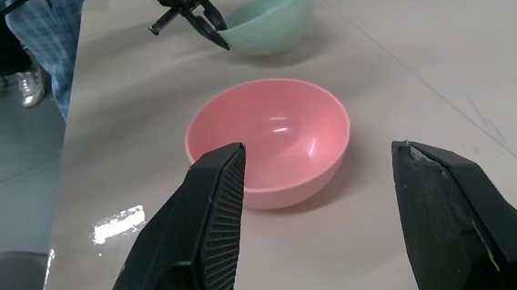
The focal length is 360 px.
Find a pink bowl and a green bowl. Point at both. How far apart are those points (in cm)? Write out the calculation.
Pink bowl: at (292, 125), depth ≈ 35.7 cm
Green bowl: at (271, 23), depth ≈ 41.9 cm
Difference in the image plane ≈ 12.0 cm
Depth difference = 41.9 − 35.7 = 6.2 cm
Distance = √(difference in the image plane² + depth difference²) = √(12.0² + 6.2²) = 13.5 cm
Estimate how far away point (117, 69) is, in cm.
47.9
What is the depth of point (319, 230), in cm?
27.4
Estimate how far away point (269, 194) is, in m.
0.246
